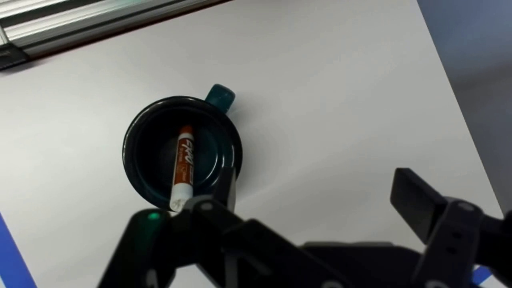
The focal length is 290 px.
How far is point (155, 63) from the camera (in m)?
0.344
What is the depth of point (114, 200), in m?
0.326
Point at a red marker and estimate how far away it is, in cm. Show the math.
Pixel: (185, 160)
Edges: (174, 167), (193, 170)
Apparent size = √((193 − 174)² + (170 − 167)²) = 19 px
Physical size ≈ 1.6 cm
Distance = focal length × physical size ÷ apparent size = 290 × 1.6 ÷ 19 = 24.4 cm
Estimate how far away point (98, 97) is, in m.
0.327
